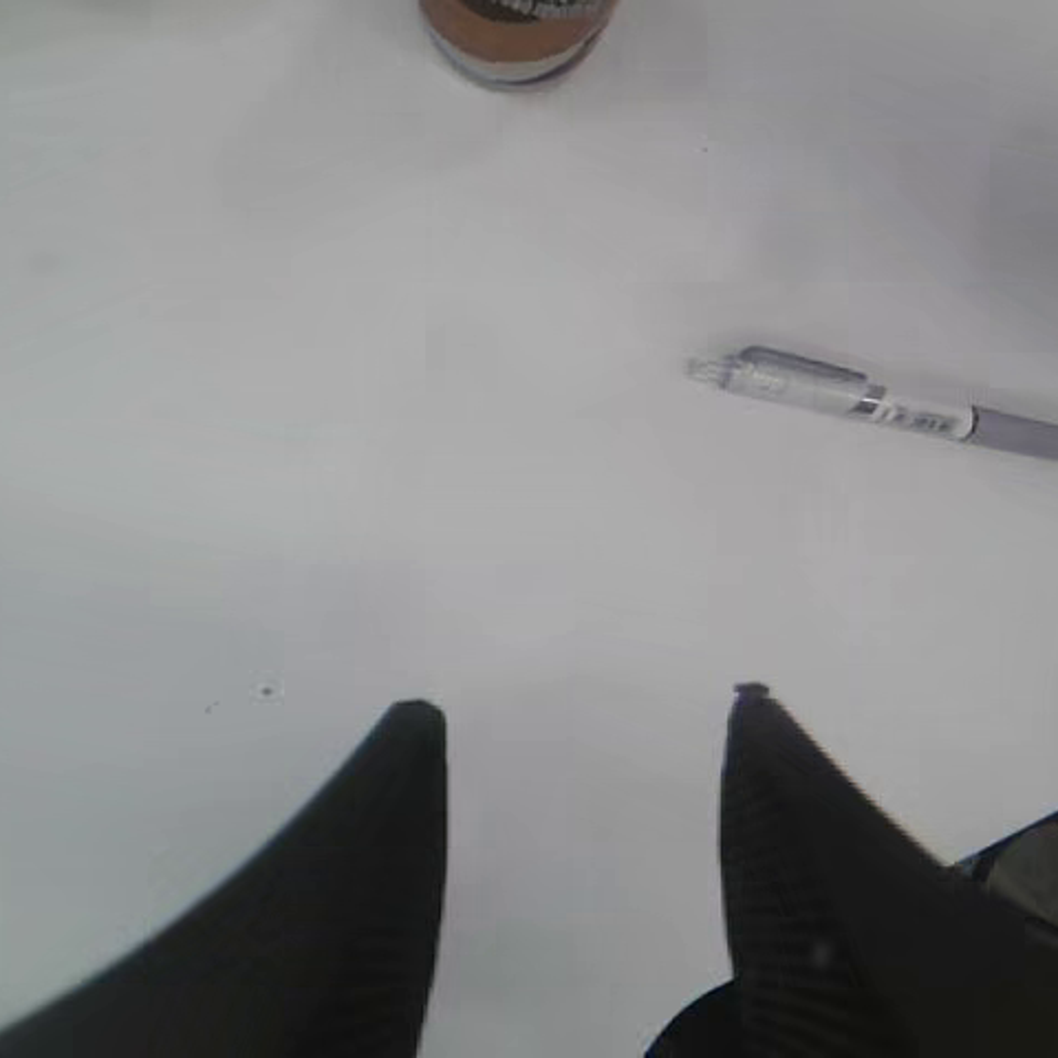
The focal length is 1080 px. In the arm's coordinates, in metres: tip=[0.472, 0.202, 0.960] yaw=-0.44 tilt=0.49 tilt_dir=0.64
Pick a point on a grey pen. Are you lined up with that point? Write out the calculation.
Grey pen: pixel (759, 373)
Going straight down, the gripper lands at: (409, 645)
Error right in the picture: about 0.103 m
Error up in the picture: about 0.082 m
Picture right, in the arm's axes = (cos(yaw), sin(yaw)) = (cos(-0.44), sin(-0.44)) = (0.905, -0.426)
Picture up, in the arm's axes = (-sin(yaw), cos(yaw)) = (0.426, 0.905)
Move = error right * picture right + error up * picture up = 0.103 * (0.905, -0.426) + 0.082 * (0.426, 0.905) = (0.128, 0.030) m
Target = tip + move = (0.472, 0.202) + (0.128, 0.030) = (0.600, 0.232) m
Length of the move = sqrt(0.128^2 + 0.030^2) = 0.131 m
Lined up (within 0.02 m)? 0.131 >= 0.02, so no
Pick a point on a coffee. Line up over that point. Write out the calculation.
Coffee: pixel (505, 42)
Going straight down, the gripper lands at: (409, 645)
Error right in the picture: about 0.020 m
Error up in the picture: about 0.165 m
Picture right, in the arm's axes = (cos(yaw), sin(yaw)) = (cos(-0.44), sin(-0.44)) = (0.905, -0.426)
Picture up, in the arm's axes = (-sin(yaw), cos(yaw)) = (0.426, 0.905)
Move = error right * picture right + error up * picture up = 0.020 * (0.905, -0.426) + 0.165 * (0.426, 0.905) = (0.088, 0.141) m
Target = tip + move = (0.472, 0.202) + (0.088, 0.141) = (0.560, 0.343) m
Length of the move = sqrt(0.088^2 + 0.141^2) = 0.166 m
Lined up before moving (within 0.02 m)? 0.166 >= 0.02, so no
